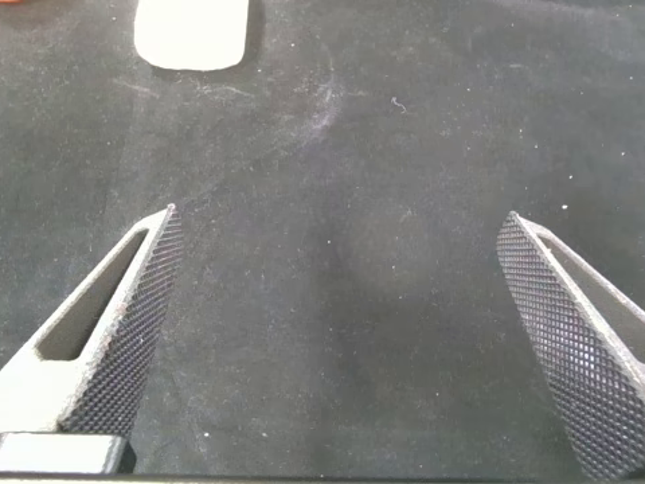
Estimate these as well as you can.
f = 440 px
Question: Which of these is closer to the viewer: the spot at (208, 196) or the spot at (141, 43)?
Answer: spot at (208, 196)

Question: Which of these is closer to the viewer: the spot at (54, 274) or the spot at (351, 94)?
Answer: spot at (54, 274)

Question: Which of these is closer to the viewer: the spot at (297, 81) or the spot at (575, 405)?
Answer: spot at (575, 405)

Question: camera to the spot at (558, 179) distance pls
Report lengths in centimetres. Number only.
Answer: 21.8

